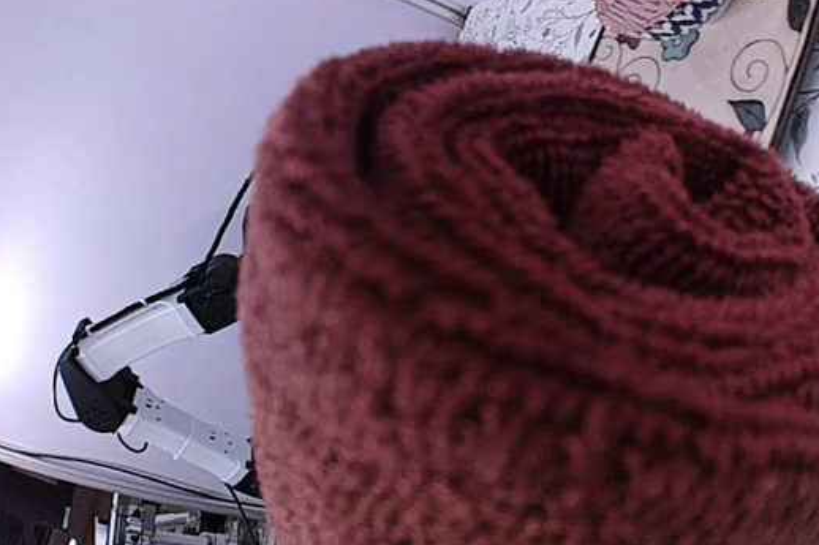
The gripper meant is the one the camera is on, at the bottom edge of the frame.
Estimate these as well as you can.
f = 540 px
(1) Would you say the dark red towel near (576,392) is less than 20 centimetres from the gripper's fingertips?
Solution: yes
